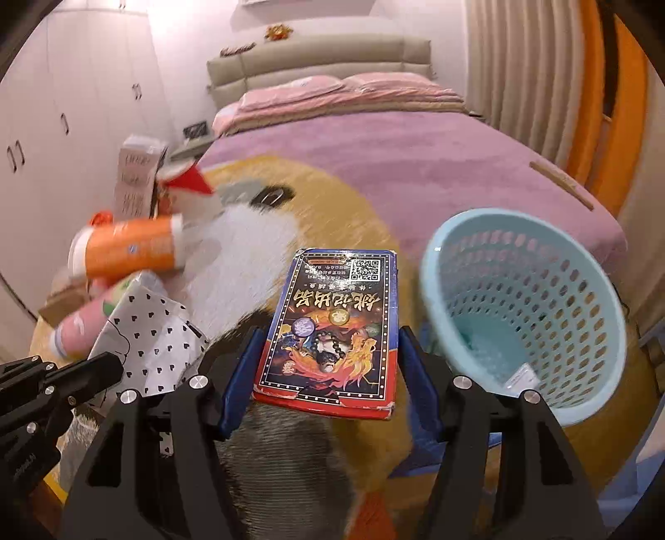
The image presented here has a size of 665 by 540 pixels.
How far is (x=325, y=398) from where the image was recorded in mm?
91

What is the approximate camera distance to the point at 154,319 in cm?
11.8

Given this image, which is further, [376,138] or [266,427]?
[376,138]

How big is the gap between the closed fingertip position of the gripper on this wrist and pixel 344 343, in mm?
24

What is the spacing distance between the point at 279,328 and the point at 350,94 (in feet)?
5.34

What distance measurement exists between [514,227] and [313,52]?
207.2 cm

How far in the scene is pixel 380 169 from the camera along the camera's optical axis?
29.16 inches

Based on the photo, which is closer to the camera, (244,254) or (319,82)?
(244,254)

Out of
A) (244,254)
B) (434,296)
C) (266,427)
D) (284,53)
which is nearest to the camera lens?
(266,427)

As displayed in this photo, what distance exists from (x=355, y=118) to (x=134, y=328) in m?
1.45

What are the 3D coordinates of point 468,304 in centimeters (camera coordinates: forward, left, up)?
(37.4, -22.2, -5.5)

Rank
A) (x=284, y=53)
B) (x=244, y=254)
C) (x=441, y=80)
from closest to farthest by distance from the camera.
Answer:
(x=244, y=254) < (x=284, y=53) < (x=441, y=80)

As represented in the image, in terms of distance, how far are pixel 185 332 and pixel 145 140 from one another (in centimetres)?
23.0

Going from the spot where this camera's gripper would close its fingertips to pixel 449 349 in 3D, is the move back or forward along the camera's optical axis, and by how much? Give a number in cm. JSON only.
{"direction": "forward", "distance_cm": 3.6}

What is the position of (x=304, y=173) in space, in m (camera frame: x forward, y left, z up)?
(0.322, 0.036, 0.129)

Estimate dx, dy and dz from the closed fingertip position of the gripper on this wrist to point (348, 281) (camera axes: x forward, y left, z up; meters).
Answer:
(0.001, -0.007, 0.031)

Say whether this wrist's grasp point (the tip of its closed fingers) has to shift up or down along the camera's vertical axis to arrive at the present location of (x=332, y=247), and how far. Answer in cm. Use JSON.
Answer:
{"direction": "up", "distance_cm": 5.7}

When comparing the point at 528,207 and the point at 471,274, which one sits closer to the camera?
the point at 471,274

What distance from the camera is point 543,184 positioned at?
65.4 cm

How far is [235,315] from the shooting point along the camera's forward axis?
18.5 cm

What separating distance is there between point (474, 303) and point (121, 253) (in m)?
0.47

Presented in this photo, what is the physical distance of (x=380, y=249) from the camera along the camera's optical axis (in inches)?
8.38

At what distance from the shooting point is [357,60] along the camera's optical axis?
5.084 feet

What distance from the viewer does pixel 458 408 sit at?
0.213 feet

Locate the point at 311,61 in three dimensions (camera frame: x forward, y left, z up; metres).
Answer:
(1.513, 0.161, 1.649)

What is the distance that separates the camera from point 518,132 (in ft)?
4.63

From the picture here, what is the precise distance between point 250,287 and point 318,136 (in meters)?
1.05
